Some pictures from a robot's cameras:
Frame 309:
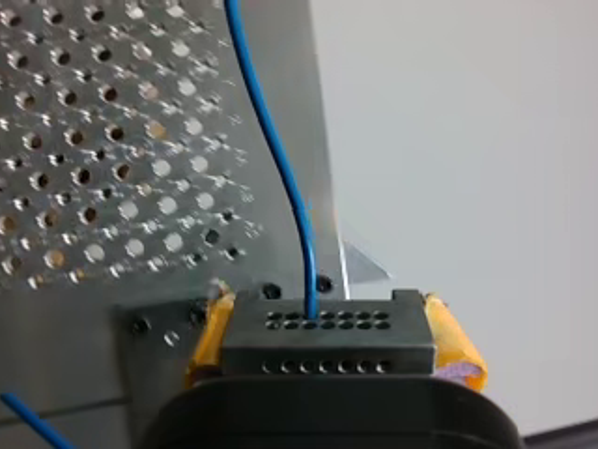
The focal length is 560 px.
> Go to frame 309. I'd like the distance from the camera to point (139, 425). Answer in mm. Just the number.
305
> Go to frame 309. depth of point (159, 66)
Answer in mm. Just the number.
302
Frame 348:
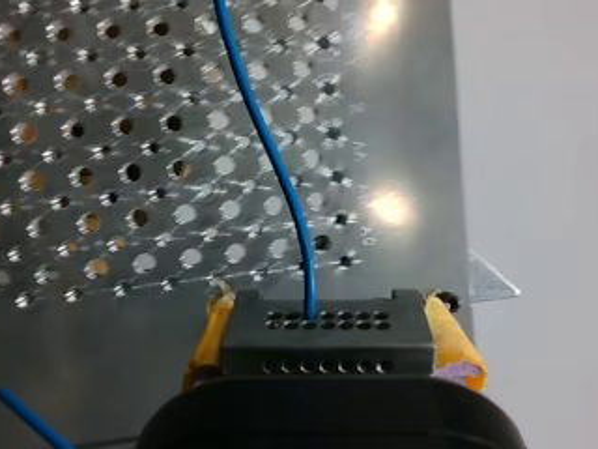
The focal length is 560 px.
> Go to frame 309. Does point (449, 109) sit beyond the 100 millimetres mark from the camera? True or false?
true
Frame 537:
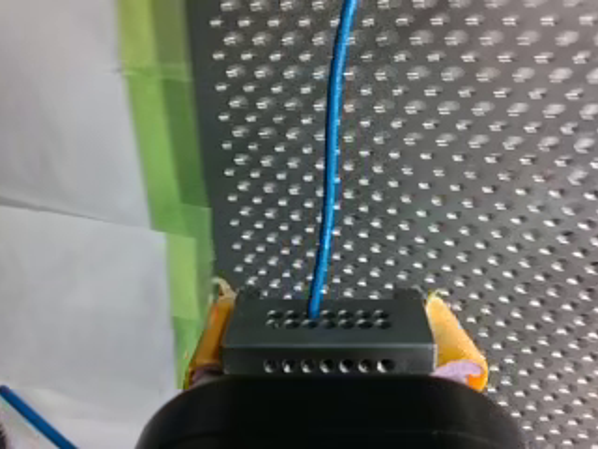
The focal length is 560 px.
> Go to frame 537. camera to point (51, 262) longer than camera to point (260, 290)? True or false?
true
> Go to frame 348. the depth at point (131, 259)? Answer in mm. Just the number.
249
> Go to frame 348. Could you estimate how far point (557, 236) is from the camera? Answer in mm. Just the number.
292
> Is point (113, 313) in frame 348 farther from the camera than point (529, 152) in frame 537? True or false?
false
